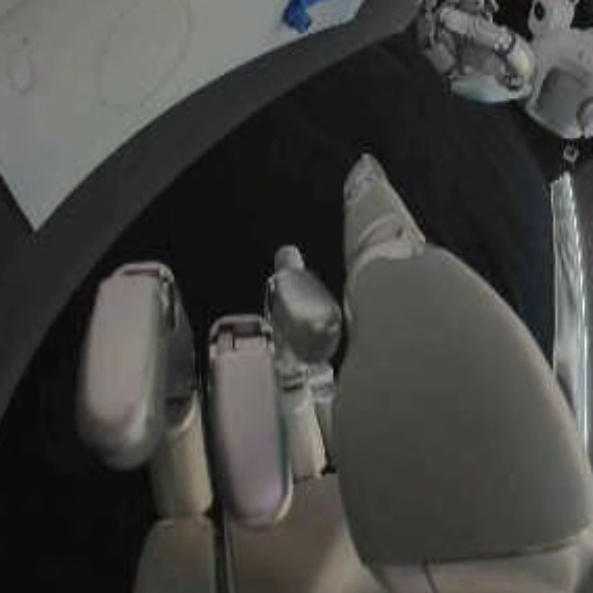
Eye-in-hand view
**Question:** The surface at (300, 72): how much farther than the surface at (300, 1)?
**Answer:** 161 millimeters.

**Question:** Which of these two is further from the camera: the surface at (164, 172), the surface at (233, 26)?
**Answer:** The surface at (164, 172).

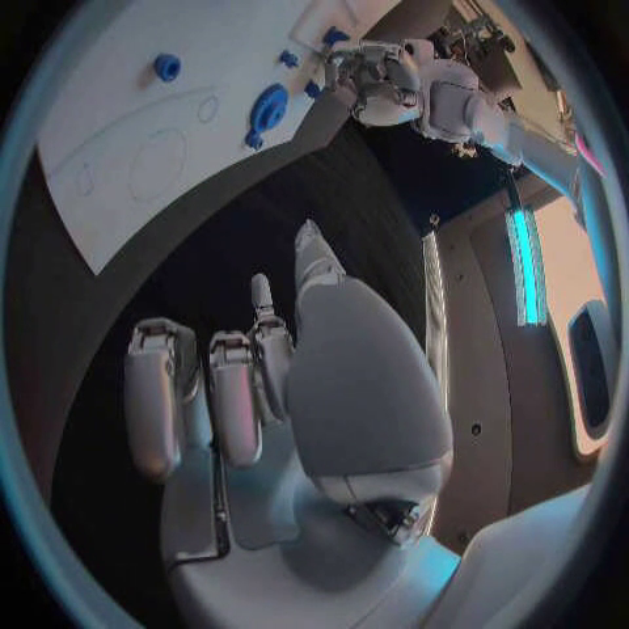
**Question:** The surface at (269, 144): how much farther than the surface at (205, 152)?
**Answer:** 111 millimeters.

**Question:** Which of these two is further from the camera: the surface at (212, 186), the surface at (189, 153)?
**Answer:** The surface at (212, 186).

